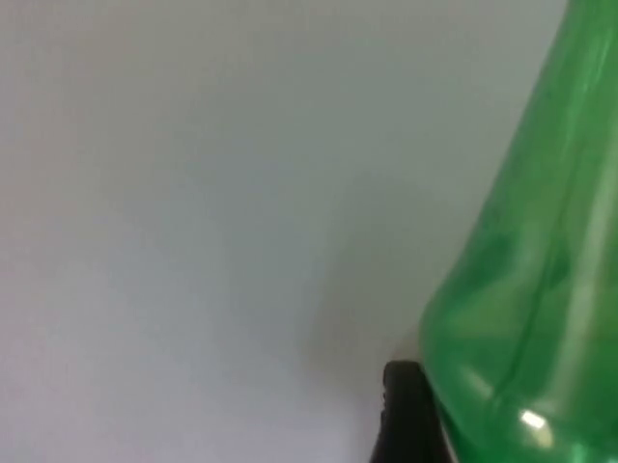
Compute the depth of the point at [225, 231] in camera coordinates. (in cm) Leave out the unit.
11.0
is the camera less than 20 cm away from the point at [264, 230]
yes
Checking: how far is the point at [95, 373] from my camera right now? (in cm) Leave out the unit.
11.7
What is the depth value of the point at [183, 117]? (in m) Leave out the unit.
0.105
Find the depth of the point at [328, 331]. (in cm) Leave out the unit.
11.4
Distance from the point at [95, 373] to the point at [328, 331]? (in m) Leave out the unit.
0.046
